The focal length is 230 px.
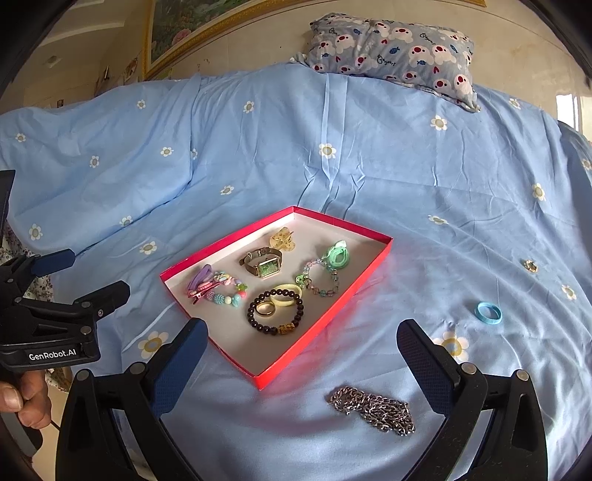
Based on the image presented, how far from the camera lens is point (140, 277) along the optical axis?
1.137 feet

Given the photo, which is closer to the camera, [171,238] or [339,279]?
[339,279]

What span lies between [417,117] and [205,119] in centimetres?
73.5

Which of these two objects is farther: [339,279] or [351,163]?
[351,163]

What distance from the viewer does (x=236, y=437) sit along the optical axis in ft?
0.420

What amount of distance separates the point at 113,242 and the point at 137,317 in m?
0.381

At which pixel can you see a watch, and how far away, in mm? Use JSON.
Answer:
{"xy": [265, 263], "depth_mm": 303}

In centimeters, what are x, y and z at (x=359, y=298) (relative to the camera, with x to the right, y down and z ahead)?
(7.1, 5.4, 26.6)

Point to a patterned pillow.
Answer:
(392,48)

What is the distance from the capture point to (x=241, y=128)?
0.650m

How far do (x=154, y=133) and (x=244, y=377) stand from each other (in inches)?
36.48

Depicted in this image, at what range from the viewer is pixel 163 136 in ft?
2.271

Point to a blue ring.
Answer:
(488,313)

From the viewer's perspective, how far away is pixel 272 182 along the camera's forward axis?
0.611 meters

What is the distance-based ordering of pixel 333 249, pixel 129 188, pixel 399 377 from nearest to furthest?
1. pixel 399 377
2. pixel 333 249
3. pixel 129 188

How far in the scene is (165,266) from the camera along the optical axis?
360mm

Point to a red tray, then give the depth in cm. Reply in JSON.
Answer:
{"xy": [326, 315], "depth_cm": 21.6}

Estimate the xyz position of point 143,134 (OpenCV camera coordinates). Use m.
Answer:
(-0.607, -0.459, 0.632)

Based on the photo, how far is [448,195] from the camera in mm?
434

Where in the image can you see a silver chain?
[372, 407]

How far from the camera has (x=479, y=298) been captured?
231 millimetres

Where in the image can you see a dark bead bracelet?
(275,313)

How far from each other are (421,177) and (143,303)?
62.6cm
